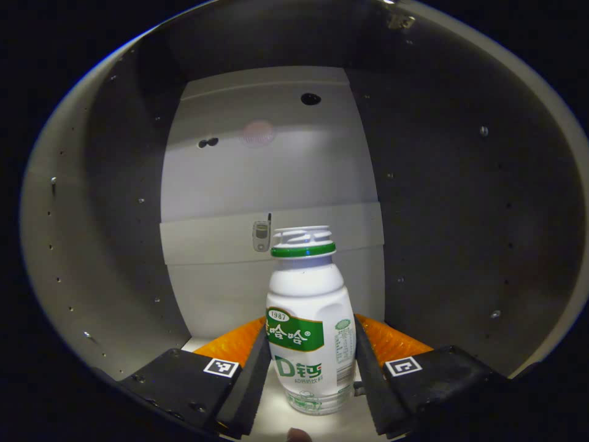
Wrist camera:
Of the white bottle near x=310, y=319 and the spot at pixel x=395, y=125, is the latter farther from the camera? yes
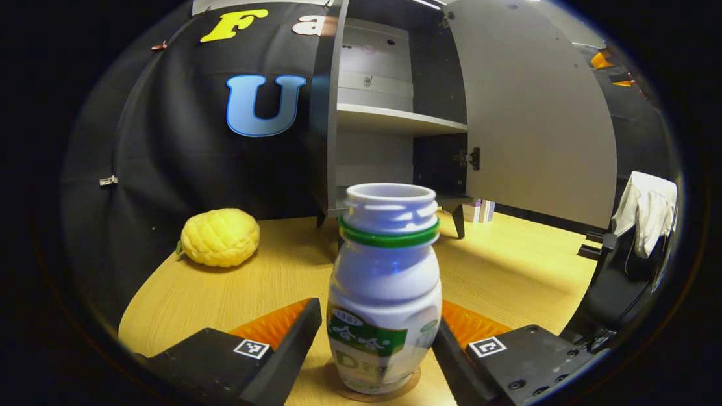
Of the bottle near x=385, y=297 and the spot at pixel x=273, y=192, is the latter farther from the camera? yes
